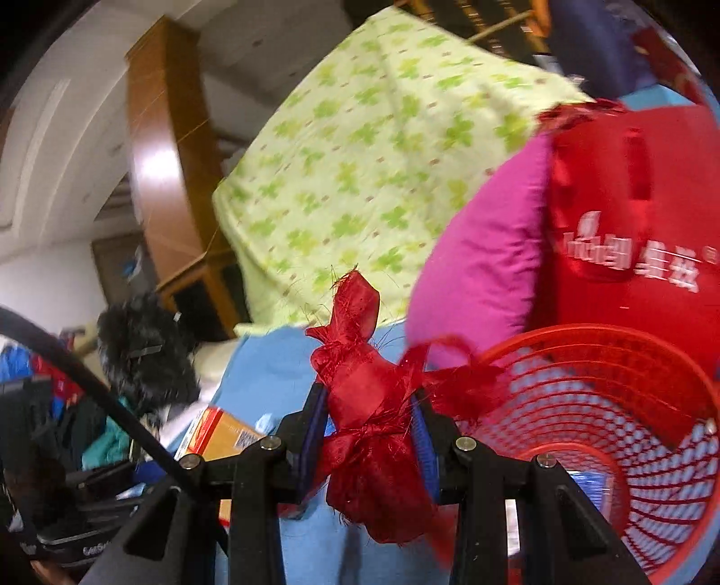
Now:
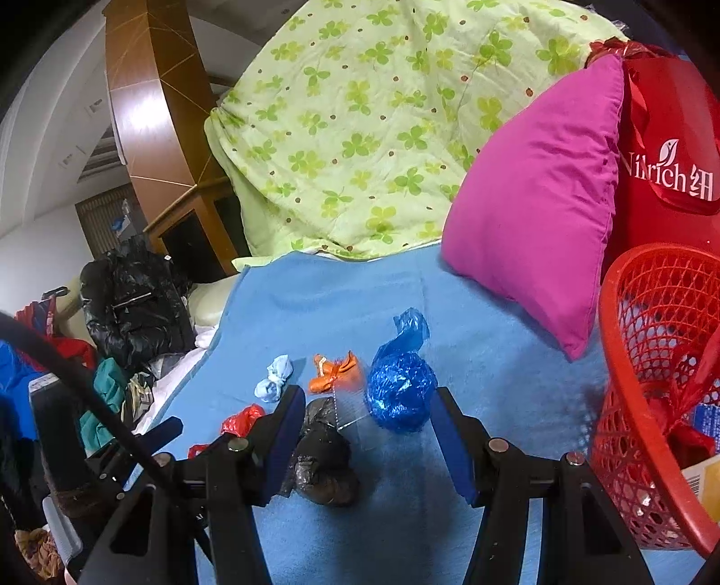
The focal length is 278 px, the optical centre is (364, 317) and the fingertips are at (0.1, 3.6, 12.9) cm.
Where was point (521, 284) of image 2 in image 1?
[454, 364]
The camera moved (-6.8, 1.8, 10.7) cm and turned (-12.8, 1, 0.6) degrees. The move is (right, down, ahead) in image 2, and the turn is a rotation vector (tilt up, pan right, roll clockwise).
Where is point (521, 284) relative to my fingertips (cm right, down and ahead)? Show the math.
Match in image 1: (454, 364)
Lens distortion: too large to triangulate
Depth by eye ~ 27.9 cm
Right of the camera ~ 18.0 cm
Down from the camera ~ -3.8 cm
Offset = (right, down, depth) - fingertips = (18.0, -3.8, 27.9) - (0.1, 3.6, 12.9) = (17.9, -7.4, 15.0) cm
Between the fingers? no
